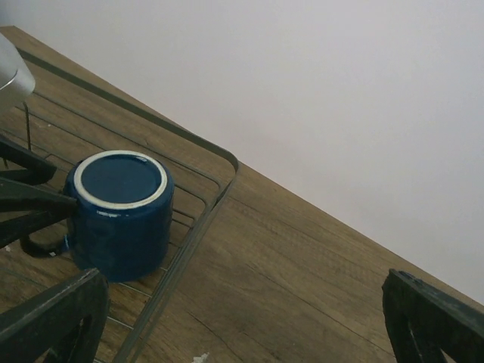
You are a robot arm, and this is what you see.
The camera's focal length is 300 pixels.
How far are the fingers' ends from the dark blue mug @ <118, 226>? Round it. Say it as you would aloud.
Fifteen centimetres
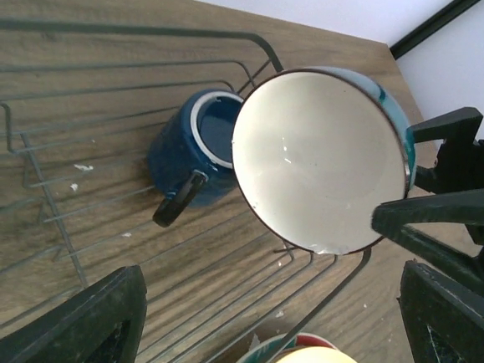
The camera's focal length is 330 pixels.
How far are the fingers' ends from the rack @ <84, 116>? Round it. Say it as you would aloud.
Twenty-nine centimetres
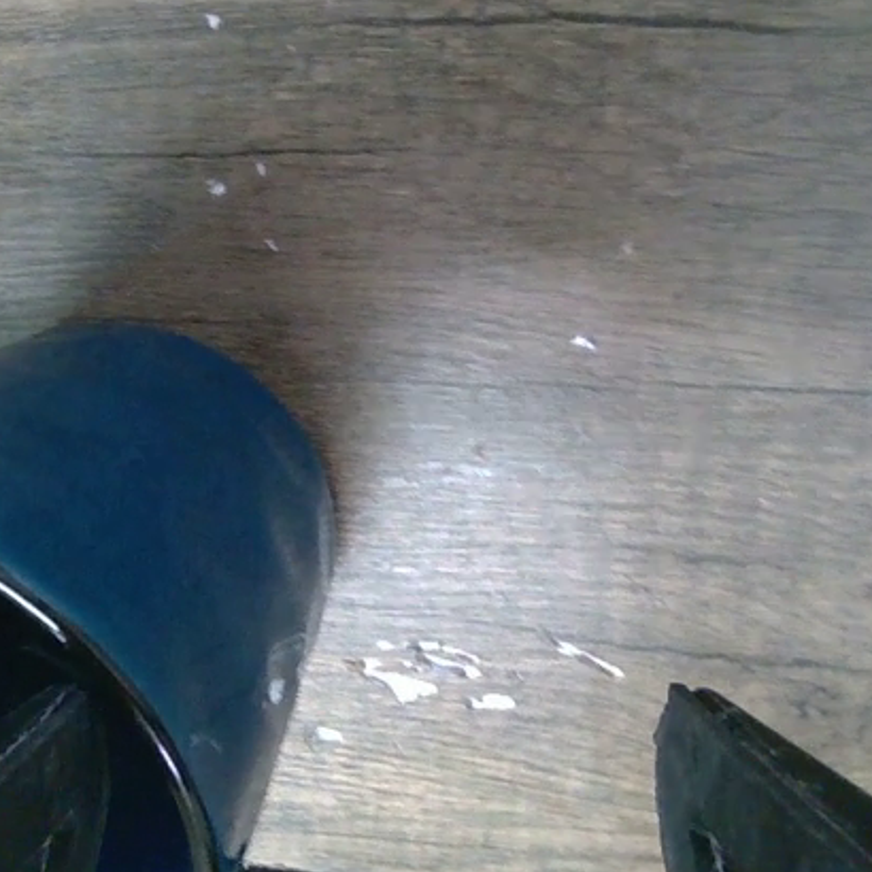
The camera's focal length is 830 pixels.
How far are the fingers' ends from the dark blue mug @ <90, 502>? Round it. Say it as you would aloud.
Four centimetres
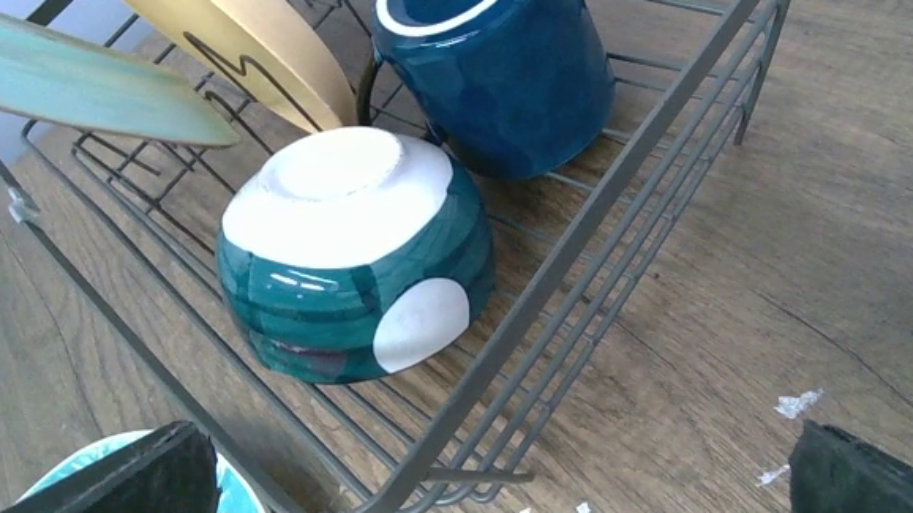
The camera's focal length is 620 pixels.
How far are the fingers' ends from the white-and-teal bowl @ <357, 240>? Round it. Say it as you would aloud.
Thirteen centimetres
